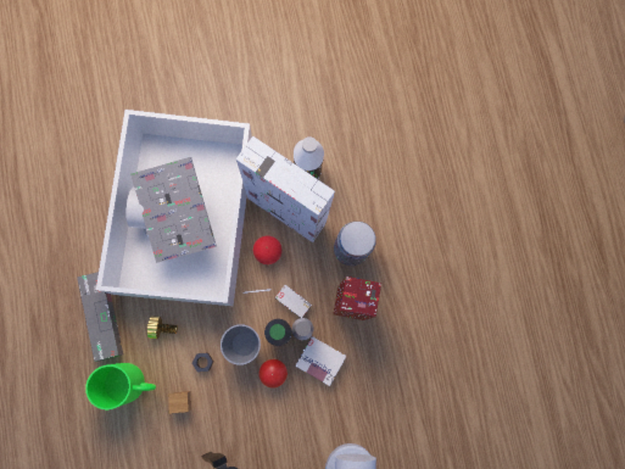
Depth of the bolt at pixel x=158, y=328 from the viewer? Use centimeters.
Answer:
126 cm
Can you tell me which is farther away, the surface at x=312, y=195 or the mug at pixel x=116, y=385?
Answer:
the mug at pixel x=116, y=385
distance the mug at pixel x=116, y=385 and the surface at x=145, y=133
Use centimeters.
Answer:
56 cm
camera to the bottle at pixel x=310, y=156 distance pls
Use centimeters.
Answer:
121 cm
